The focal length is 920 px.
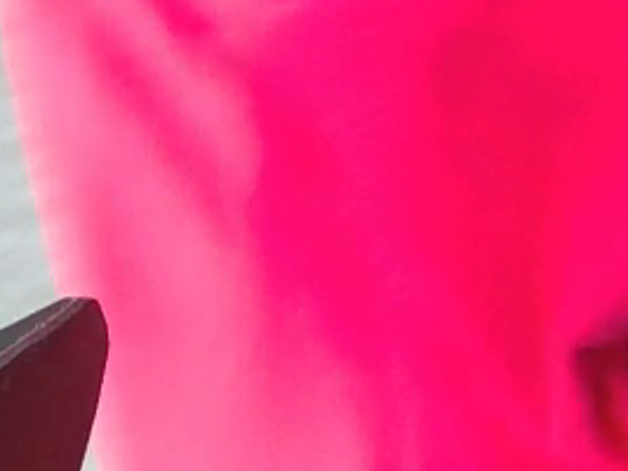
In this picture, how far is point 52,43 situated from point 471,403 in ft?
0.441

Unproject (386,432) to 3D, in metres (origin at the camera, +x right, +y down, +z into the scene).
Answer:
(0.015, 0.041, 0.191)

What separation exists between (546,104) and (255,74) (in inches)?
2.42

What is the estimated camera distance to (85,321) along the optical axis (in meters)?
0.144

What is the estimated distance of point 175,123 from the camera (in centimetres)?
20.5

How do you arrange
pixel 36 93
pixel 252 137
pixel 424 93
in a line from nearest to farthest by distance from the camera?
1. pixel 424 93
2. pixel 252 137
3. pixel 36 93

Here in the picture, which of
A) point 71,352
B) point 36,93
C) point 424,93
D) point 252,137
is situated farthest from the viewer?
point 36,93

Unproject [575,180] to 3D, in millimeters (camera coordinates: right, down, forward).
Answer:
(48, -10, 165)

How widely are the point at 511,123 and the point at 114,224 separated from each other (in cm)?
10.1

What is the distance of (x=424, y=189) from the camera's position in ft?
0.582

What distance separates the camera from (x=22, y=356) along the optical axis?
0.393 feet

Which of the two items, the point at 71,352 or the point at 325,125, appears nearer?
the point at 71,352

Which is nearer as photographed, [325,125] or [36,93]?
[325,125]

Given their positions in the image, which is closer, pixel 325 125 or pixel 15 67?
pixel 325 125

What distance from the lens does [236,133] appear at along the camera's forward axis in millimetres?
197

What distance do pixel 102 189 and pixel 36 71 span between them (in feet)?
0.128

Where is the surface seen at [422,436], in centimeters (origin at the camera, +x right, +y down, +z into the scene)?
(2.2, 4.1, 18.7)

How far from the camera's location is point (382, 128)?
0.178 m

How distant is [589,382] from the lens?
0.573 ft

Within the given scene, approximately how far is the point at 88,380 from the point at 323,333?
6.3 centimetres

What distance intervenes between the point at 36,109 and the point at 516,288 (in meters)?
0.133

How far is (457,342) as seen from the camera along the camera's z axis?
182 millimetres

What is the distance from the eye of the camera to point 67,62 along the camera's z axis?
22.8cm
